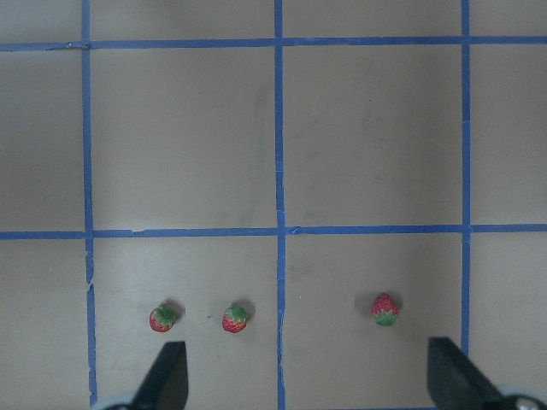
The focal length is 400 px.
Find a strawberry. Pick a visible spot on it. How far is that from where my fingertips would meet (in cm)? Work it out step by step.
Where the fingertips would meet: at (304, 349), depth ≈ 16.0 cm
Strawberry: at (385, 311), depth ≈ 48.4 cm
Ahead = object depth - fingertip depth = 48.4 - 16.0 = 32.4 cm
Right of the fingertips ≈ 12.3 cm
Down from the fingertips ≈ 7.1 cm
Total distance = sqrt(ahead^2 + right^2 + down^2) = sqrt(32.4^2 + 12.3^2 + 7.1^2) = 35.4 cm
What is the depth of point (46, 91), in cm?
49.5
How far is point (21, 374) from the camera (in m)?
0.509
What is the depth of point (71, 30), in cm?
49.3
